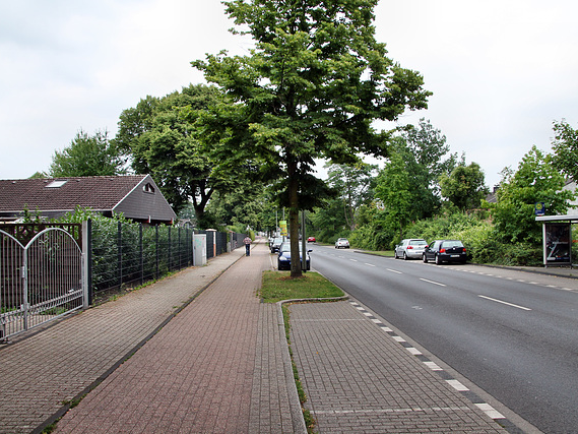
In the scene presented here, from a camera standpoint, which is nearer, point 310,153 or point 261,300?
point 261,300

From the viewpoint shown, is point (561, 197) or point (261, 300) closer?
point (261, 300)

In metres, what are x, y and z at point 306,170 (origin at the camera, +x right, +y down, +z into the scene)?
(0.62, -1.67, 16.05)

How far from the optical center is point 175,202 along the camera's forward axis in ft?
139

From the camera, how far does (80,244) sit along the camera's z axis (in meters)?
10.2

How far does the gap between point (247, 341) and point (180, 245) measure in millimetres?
15108

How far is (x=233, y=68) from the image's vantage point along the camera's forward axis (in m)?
12.9

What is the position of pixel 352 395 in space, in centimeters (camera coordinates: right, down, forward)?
(68, 189, 474)

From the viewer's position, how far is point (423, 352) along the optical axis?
6.58m

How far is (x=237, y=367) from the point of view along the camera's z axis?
5.64 metres

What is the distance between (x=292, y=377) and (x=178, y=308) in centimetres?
580

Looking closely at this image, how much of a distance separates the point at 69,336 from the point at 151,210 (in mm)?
26284

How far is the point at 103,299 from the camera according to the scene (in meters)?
11.6

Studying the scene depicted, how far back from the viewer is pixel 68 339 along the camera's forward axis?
716cm

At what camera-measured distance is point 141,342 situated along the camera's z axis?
706cm

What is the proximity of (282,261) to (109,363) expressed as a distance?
55.9 feet

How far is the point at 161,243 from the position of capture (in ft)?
57.5

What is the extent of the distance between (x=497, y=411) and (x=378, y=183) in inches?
1563

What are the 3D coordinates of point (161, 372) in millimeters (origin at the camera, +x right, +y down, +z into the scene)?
(-1540, 1872, 5460)

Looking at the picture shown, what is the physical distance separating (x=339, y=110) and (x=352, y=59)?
1727 millimetres

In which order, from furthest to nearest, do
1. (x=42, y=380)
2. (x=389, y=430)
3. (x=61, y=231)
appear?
(x=61, y=231), (x=42, y=380), (x=389, y=430)

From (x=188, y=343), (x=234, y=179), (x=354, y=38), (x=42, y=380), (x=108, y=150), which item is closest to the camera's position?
(x=42, y=380)
